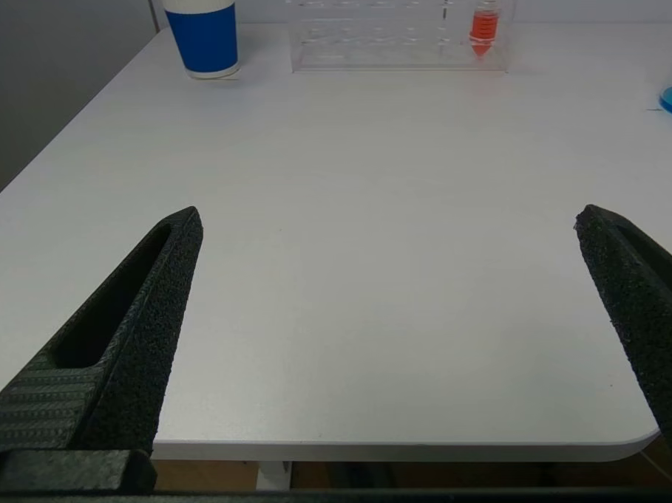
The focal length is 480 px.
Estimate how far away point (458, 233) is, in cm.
31.8
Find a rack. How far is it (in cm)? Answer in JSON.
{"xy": [397, 26], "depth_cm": 51.4}
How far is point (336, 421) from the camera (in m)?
0.218
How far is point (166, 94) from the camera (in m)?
0.490
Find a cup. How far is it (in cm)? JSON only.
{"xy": [203, 26], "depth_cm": 48.1}
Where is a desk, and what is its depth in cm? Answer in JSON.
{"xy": [360, 214], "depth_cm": 33.4}
